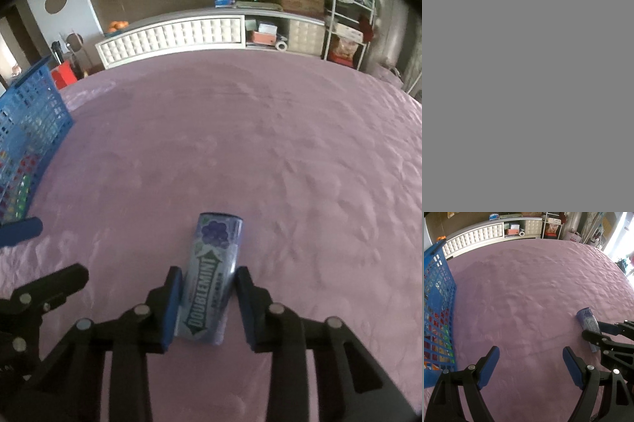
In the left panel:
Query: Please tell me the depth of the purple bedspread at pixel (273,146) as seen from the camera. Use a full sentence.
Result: The estimated depth of the purple bedspread at pixel (273,146) from the camera is 0.178 metres.
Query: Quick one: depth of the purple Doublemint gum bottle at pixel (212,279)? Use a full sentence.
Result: The camera is separated from the purple Doublemint gum bottle at pixel (212,279) by 0.118 metres.
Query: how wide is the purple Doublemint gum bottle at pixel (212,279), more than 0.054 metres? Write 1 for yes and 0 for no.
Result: 0
